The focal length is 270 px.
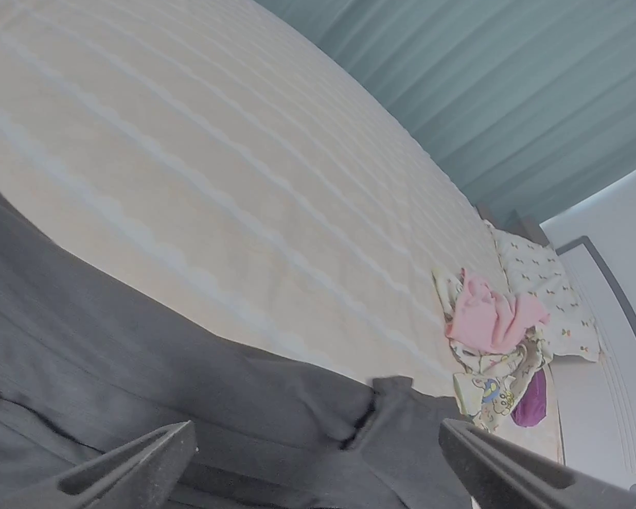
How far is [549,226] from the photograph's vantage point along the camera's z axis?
4.324ft

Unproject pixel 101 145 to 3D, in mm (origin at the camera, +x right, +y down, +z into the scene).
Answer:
(-175, -95, 177)

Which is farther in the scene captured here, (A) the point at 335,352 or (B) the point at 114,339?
(A) the point at 335,352

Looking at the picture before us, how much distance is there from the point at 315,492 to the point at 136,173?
27.6cm

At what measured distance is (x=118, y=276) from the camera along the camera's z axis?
143 mm

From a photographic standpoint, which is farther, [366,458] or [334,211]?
[334,211]

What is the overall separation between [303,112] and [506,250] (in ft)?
3.524

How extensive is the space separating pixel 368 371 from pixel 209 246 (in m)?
0.179

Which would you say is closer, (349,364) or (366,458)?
(366,458)

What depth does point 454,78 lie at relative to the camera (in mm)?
1158

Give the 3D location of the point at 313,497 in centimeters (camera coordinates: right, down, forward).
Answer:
(-0.3, 16.5, 13.7)

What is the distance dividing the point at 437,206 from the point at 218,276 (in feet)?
2.185

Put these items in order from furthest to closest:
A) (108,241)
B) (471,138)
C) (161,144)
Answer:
(471,138)
(161,144)
(108,241)

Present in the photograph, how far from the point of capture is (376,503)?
15.8 cm

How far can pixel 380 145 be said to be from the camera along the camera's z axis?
633 millimetres

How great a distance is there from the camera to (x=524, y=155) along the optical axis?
1.268 meters

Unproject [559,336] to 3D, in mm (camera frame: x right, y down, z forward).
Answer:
(855, 255, 707)

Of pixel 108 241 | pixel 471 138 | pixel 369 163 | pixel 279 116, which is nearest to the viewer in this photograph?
pixel 108 241

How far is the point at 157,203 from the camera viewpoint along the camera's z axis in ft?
0.614

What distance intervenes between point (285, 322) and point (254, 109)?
29.9 cm

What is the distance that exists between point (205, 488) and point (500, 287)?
96.4 cm

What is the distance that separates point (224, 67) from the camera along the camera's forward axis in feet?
1.213

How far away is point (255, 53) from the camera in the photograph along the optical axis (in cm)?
48.3
